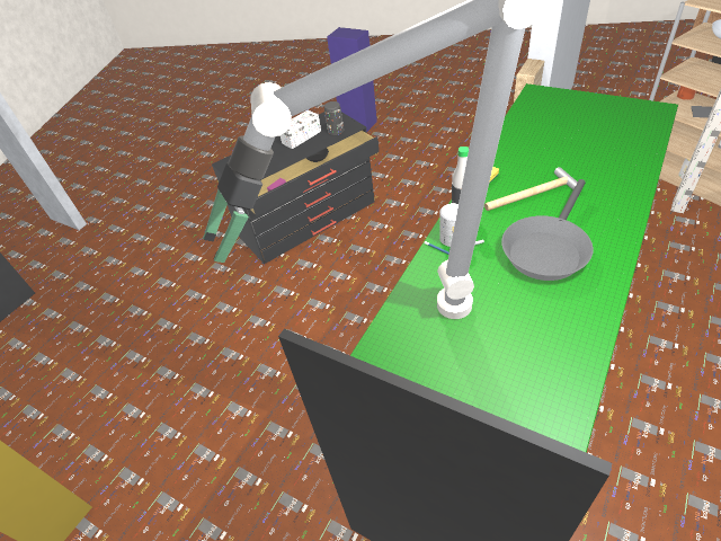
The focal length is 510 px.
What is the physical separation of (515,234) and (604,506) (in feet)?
3.35

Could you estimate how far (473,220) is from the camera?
1.10 meters

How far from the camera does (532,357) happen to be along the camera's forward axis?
121.4 cm

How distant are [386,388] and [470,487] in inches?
11.96

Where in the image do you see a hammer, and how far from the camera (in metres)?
(534, 191), 1.603 metres

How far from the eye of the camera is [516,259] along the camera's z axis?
1.43 m

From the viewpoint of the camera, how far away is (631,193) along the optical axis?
1578 millimetres

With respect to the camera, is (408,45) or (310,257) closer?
(408,45)

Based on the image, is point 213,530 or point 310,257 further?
point 310,257

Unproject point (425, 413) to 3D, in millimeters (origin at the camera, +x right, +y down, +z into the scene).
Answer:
(112, 246, 876)

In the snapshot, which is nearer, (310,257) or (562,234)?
(562,234)

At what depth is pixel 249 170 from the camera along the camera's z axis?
0.95 metres

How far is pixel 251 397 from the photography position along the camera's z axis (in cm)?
218.4

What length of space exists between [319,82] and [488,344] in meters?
0.74

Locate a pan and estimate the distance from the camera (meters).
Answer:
(549,244), 1.461 meters

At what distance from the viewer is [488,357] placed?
122.7 centimetres

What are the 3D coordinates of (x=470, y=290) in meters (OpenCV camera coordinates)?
(0.271, 0.049, 1.252)

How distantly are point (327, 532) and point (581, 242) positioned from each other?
1.29 metres

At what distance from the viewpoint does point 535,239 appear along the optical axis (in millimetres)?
1479
